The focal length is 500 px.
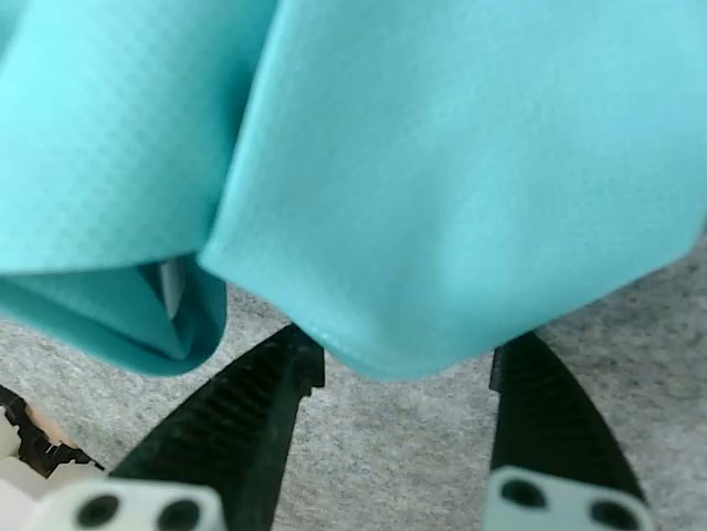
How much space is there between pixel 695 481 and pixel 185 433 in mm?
125

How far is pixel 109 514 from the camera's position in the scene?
7.1cm

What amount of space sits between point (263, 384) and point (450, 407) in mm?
67

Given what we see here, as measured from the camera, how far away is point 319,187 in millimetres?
74

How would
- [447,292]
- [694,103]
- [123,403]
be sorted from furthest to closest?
[123,403] > [447,292] > [694,103]

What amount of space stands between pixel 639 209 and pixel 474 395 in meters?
0.075

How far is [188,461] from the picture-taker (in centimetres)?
8.1

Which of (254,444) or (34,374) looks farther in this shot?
(34,374)

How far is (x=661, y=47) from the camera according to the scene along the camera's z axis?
0.229ft

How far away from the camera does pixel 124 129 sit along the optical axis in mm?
59

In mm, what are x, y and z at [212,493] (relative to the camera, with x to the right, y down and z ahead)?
(-20, 34, 73)

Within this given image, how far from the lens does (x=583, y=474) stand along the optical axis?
7.4cm

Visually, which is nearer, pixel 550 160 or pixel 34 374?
pixel 550 160

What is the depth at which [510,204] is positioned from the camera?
8.1 cm

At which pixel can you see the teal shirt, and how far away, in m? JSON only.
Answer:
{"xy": [442, 166], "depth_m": 0.078}

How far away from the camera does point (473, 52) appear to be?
0.067 metres

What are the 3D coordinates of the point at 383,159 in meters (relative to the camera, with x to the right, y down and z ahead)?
(0.006, -0.015, 0.078)
